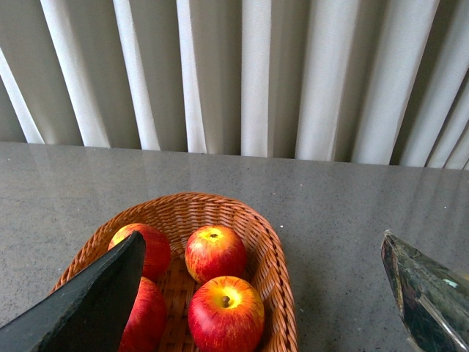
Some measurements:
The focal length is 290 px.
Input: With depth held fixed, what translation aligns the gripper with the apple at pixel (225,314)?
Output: Roughly 16 mm to the left and 156 mm down.
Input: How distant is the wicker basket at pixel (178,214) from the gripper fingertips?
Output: I'd put it at 338 mm.
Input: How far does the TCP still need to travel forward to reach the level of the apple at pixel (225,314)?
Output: Still 82 mm.
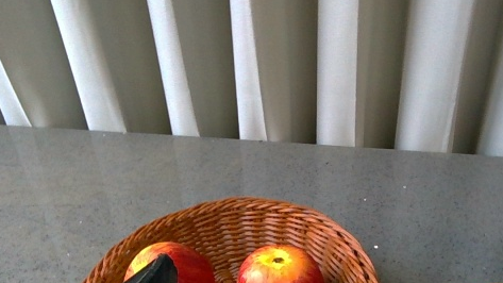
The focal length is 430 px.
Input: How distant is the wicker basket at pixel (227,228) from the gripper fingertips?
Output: I'd put it at 336 mm.
